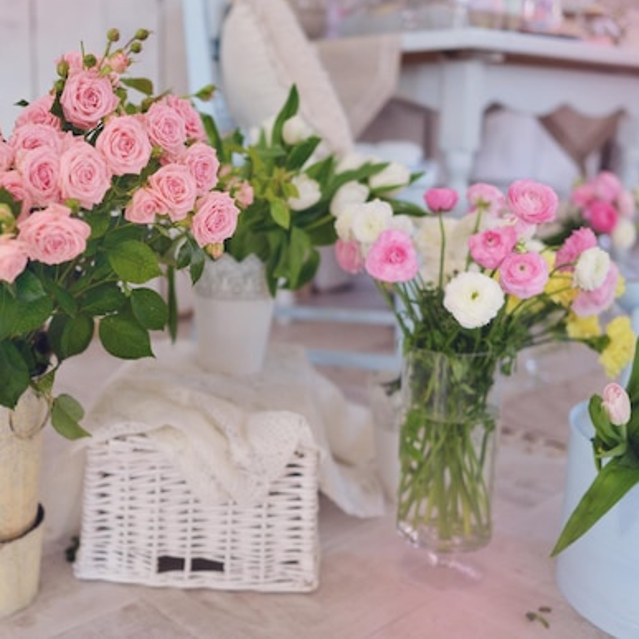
Measured from the camera, the farther of the pink rose bouquet seen at (5,223) and the white wicker basket seen at (194,530) is the white wicker basket.
From the look of it, the green leaf seen at (600,499) is 1.7 meters from the camera.
Looking through the camera, the white fabric cloth seen at (245,425) is about 1.9 meters away.
Measured from the camera, the farther of the point at (284,141) and the point at (114,240) is the point at (284,141).
